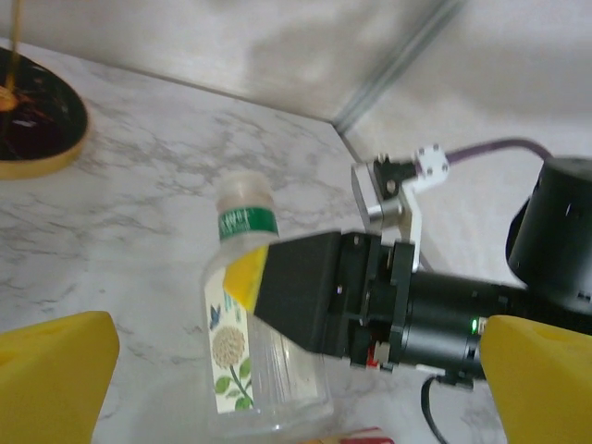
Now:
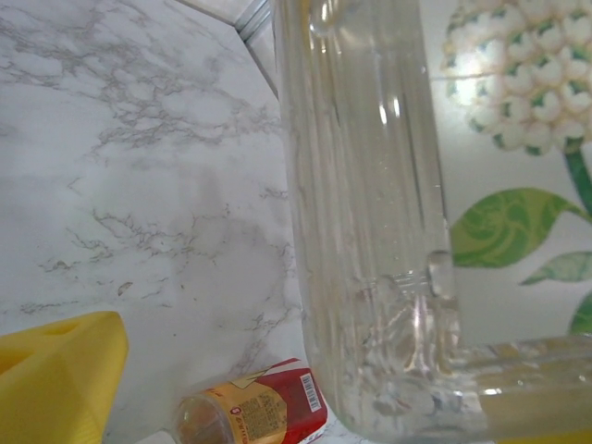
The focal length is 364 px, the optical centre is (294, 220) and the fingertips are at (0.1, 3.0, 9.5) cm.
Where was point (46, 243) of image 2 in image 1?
[189, 314]
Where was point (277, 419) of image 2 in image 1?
out of view
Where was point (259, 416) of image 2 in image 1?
out of view
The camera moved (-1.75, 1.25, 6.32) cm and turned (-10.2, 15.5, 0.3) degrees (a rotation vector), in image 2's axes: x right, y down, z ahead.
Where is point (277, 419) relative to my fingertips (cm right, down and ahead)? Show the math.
Match in image 1: out of view, so can't triangulate
Depth ~ 22.7 cm
Right of the camera ~ -1.1 cm
Down from the camera ~ 12.6 cm
Offset = (right, down, depth) - fingertips = (-1.1, 12.6, 22.7) - (0.1, 3.0, 9.5) = (-1.2, 9.6, 13.2) cm
Between the fingers? no
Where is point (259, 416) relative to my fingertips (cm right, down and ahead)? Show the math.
Match in image 1: out of view, so can't triangulate
Depth ~ 21.8 cm
Right of the camera ~ -2.1 cm
Down from the camera ~ 11.9 cm
Offset = (right, down, depth) - fingertips = (-2.1, 11.9, 21.8) - (0.1, 3.0, 9.5) = (-2.2, 8.9, 12.3) cm
Between the fingers? no
